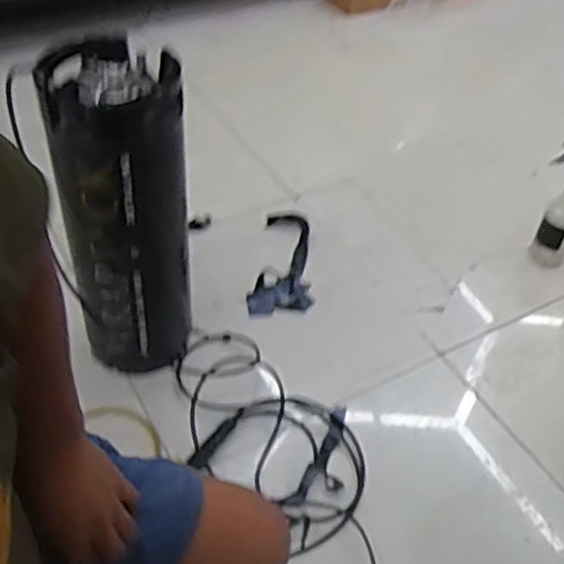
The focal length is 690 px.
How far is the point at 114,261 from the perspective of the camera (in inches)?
46.44

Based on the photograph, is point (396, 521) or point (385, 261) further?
point (385, 261)

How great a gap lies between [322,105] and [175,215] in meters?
1.110

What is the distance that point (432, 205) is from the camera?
1.828m

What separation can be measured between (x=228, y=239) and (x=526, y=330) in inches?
28.99

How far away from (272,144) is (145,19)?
0.988 m

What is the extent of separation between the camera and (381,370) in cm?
143.9

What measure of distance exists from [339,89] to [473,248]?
80.9 centimetres

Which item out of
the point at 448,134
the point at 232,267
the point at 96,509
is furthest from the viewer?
the point at 448,134

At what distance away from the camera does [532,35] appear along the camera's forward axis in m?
2.250

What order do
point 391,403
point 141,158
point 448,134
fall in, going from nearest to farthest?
point 141,158 < point 391,403 < point 448,134

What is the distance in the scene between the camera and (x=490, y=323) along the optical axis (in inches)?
60.16

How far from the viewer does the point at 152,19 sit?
2.666 m

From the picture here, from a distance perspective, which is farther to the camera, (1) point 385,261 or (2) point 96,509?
(1) point 385,261

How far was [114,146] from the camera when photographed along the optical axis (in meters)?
1.041

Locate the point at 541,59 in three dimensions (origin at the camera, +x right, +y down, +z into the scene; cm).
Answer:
(82.9, -70.9, 216.5)

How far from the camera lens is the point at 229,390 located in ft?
4.277

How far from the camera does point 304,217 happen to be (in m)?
1.710

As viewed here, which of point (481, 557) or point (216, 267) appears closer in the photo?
point (481, 557)

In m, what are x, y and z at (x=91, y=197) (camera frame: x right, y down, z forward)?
(-0.298, -0.132, 1.074)

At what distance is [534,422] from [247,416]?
0.587 metres

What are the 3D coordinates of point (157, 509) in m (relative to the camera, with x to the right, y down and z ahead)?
(-0.120, 0.219, 0.667)

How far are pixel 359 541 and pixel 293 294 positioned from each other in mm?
586
